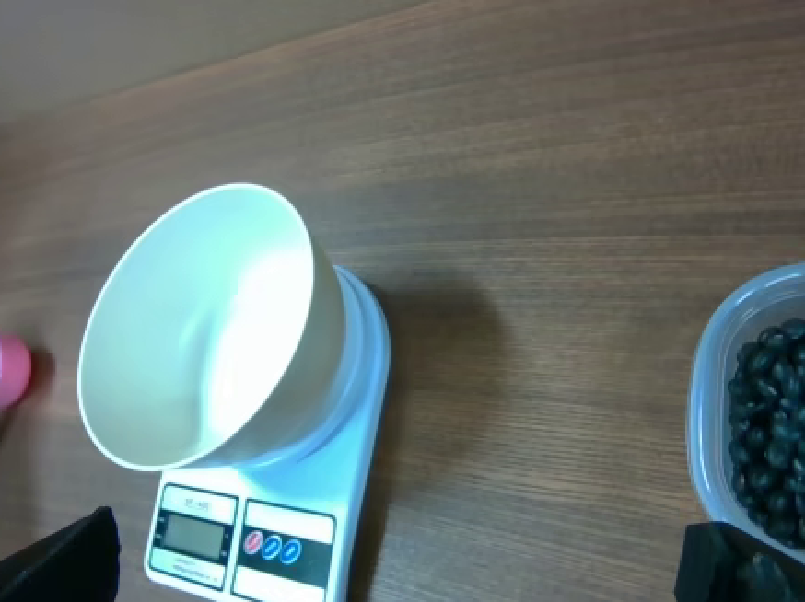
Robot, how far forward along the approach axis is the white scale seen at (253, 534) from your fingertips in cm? 19.7 cm
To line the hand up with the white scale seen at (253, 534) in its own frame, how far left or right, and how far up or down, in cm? left: 9.3 cm; down: 18.4 cm
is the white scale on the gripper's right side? no
